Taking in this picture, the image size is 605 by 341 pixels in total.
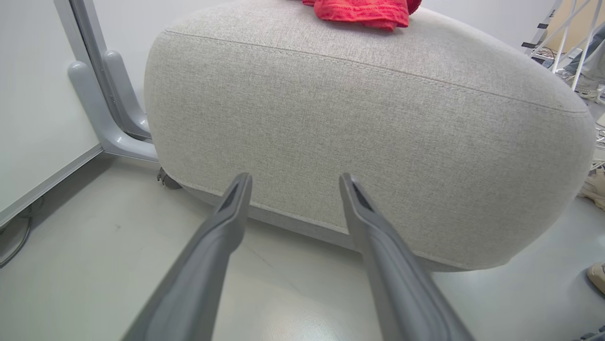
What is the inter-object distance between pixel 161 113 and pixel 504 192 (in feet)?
1.331

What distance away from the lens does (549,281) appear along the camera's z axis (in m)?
0.425

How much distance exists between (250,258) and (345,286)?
169 millimetres

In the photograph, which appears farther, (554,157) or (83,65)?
(83,65)

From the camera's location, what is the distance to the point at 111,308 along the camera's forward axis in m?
0.327

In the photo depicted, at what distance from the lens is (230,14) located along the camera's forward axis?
272 mm

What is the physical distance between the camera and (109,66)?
1.457 ft

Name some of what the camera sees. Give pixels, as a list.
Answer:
- clothing (364,10)

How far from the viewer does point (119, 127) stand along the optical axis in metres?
0.506

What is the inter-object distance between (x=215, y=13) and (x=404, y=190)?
0.313 m

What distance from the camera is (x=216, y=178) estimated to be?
33.1cm

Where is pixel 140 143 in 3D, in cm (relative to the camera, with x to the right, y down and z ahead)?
(-35.3, -5.8, 49.3)

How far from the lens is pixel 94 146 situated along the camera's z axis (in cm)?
46.2

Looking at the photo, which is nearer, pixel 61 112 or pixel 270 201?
pixel 270 201

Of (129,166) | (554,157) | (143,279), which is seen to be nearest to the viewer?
(554,157)

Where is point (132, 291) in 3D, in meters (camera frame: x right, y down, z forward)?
(-0.261, 0.185, 0.348)

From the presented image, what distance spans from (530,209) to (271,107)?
28.7cm

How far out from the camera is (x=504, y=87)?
0.208 metres
